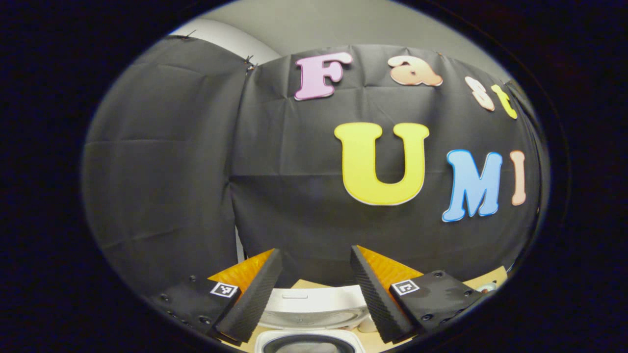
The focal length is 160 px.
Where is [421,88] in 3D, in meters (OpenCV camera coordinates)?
(0.472, -0.452, 0.453)

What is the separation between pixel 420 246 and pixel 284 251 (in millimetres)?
617

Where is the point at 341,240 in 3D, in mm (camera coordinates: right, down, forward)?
(112, 287, 583)

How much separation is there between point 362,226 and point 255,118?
29.50 inches

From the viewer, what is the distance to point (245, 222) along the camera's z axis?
0.717 metres

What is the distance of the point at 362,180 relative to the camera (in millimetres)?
552

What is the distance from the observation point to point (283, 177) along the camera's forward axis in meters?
0.644

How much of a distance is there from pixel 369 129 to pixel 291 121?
334 mm

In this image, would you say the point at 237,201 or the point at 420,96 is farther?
the point at 237,201

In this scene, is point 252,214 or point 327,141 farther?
point 252,214

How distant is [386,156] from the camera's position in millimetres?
530

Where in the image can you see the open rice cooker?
(314, 313)

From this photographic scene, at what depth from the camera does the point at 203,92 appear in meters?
0.513

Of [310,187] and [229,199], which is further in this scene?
[229,199]

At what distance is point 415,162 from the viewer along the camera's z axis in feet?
1.587

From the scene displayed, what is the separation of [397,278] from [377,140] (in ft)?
1.810

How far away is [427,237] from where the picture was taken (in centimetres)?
47.5

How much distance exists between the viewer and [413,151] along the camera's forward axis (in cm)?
48.4
